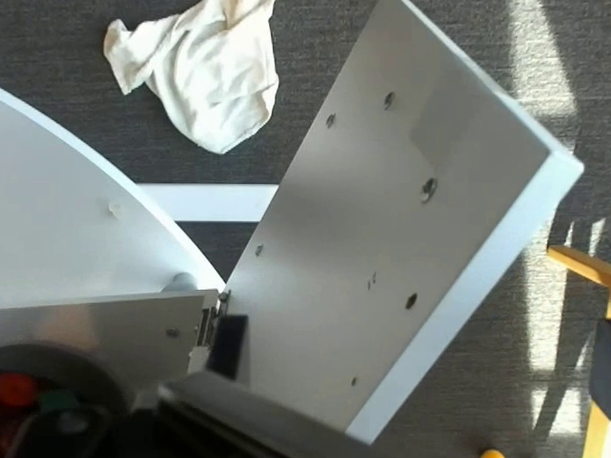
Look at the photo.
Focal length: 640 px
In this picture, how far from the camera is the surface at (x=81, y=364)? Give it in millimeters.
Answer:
It's about 518 mm away.
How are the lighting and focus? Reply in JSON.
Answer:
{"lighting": "bright sunlight patches with dark shadows", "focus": "somewhat soft, with blurry dark parts at the bottom"}
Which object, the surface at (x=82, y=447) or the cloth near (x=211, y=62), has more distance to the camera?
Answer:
The cloth near (x=211, y=62), I'd say.
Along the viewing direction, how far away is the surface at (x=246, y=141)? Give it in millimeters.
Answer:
I'd say 1410 mm.
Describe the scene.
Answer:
A pale grey panel, possibly an open cabinet door, is seen from above over a dark carpeted floor, with a curved white surface to the left. A crumpled cream cloth lies near the top, and yellow-orange parts of an object show at the right edge. Bright patches of sunlight fall on the carpet.
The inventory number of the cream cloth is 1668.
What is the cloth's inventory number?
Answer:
1668
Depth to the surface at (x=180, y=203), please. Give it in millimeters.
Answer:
Around 1467 mm.
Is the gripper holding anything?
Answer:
The dark, blurry parts at the bottom don't clearly show the gripper holding anything.
